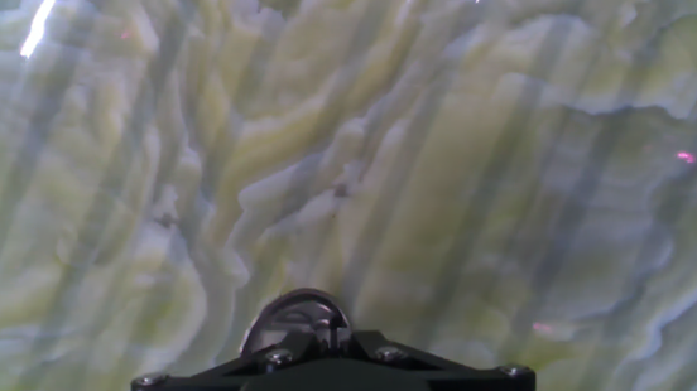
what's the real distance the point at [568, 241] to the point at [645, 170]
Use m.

0.047 m

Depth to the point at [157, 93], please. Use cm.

25.9 cm

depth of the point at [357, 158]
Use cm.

26.1 cm

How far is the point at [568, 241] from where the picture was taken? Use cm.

26.3 cm

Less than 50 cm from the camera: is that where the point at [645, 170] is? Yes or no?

yes

